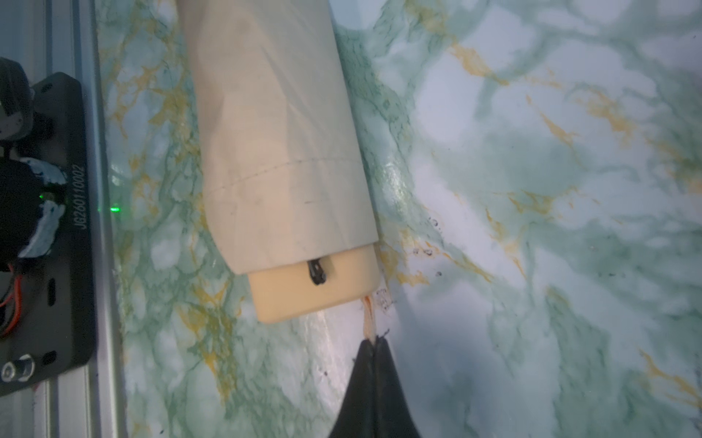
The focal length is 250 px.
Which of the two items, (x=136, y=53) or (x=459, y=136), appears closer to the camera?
(x=459, y=136)

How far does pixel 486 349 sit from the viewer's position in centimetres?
10.9

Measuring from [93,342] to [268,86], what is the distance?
17.5 centimetres

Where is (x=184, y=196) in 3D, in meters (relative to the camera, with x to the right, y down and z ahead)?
(-0.112, -0.010, 0.152)

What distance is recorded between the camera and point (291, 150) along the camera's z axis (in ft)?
0.359

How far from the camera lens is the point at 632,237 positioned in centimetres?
10.7

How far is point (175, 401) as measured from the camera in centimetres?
13.0

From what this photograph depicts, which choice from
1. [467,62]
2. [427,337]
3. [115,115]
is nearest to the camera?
[427,337]

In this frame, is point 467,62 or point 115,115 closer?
point 467,62

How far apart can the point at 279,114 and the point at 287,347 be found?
0.107 meters

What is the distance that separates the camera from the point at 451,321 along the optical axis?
4.44 inches

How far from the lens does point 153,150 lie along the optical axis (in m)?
0.163

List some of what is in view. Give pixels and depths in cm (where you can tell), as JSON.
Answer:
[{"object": "beige sleeve", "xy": [273, 132], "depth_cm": 11.0}, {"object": "protruding beige handle", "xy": [315, 292]}]

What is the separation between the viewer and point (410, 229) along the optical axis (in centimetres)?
12.3

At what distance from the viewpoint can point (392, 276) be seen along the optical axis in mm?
121

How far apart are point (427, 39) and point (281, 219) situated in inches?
4.92

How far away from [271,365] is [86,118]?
0.213 meters

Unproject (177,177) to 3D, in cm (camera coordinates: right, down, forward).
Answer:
(-11.9, -2.2, 15.6)
